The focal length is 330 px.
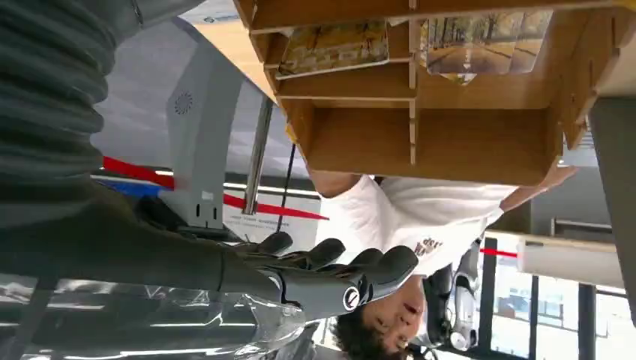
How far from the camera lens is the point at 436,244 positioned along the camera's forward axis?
808 mm

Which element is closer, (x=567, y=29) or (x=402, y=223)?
(x=567, y=29)

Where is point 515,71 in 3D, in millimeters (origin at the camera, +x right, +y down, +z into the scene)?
(127, -72, 208)

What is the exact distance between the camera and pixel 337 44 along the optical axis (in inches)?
6.42

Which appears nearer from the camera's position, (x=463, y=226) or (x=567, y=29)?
(x=567, y=29)

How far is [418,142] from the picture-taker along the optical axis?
27.0 centimetres

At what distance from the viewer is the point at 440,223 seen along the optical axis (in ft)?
2.533

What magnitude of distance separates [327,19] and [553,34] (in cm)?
13.2

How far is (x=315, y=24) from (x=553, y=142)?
0.173 m

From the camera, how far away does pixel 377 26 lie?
0.544ft

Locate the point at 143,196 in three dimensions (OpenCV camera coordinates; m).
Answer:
(-0.663, 0.055, 1.224)

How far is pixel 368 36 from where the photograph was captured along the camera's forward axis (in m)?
0.161

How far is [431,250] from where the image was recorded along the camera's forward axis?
32.06 inches

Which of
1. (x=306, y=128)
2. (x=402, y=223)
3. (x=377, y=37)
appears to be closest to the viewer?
(x=377, y=37)

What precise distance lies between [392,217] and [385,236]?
0.048 metres

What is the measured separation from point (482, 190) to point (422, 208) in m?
0.148

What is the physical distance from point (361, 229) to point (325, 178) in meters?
0.157

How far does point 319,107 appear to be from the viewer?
0.323 metres

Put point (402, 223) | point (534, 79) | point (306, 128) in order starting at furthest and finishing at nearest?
point (402, 223)
point (306, 128)
point (534, 79)

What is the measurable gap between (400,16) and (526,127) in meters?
0.145

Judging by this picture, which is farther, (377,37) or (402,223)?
(402,223)

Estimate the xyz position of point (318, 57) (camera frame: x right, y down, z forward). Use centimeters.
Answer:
(0.0, -6.1, 15.8)

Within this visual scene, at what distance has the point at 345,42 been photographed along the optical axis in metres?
0.163
